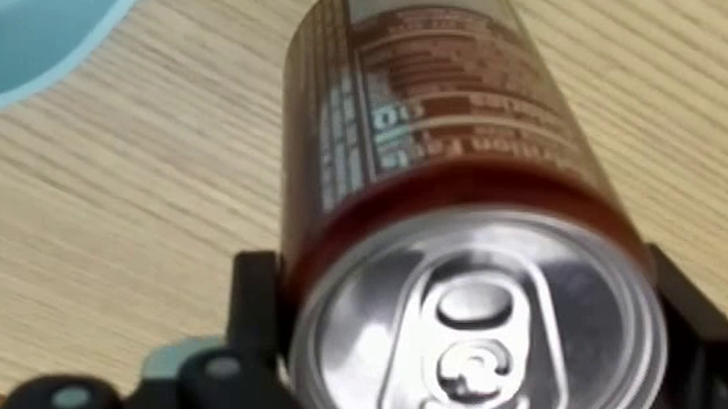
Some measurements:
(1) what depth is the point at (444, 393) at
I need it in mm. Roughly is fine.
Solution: 142 millimetres or so.
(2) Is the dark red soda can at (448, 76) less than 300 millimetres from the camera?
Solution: yes
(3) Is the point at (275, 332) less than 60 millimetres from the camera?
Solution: no
